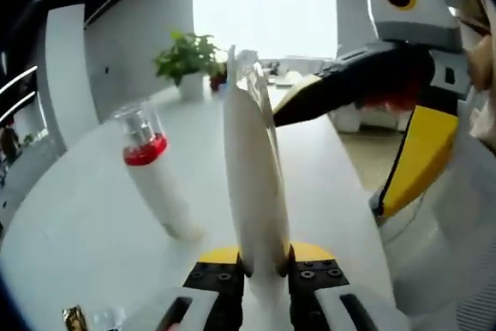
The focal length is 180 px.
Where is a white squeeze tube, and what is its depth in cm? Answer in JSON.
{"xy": [253, 168], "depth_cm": 6.7}
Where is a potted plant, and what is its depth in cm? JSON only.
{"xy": [182, 63], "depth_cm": 68.0}
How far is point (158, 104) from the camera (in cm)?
82.3
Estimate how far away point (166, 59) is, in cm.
68.0
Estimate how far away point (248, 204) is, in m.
0.071
